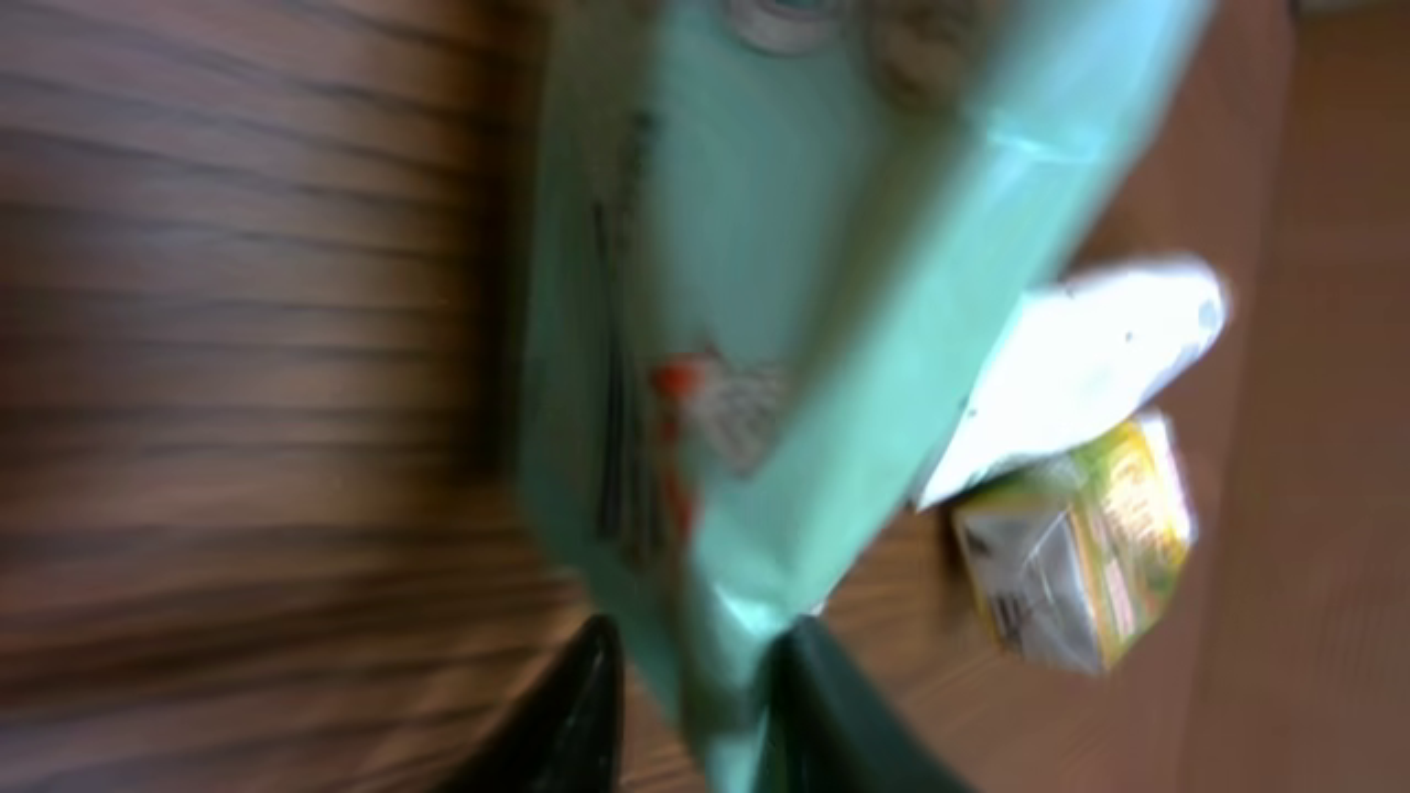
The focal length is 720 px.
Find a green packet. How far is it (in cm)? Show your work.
Position in the image: (1080, 529)
Endpoints: (1047, 461), (1134, 644)
Apparent size = sqrt((1134 - 1047)^2 + (644 - 461)^2) = 203 px
Real size: about 6.1 cm
Distance = focal length * real size / apparent size = 720 * 6.1 / 203 = 21.6 cm
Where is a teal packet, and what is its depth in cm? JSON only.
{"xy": [800, 227], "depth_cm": 9.5}
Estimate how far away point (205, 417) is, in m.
0.096
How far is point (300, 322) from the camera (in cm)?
10.3
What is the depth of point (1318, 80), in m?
0.543
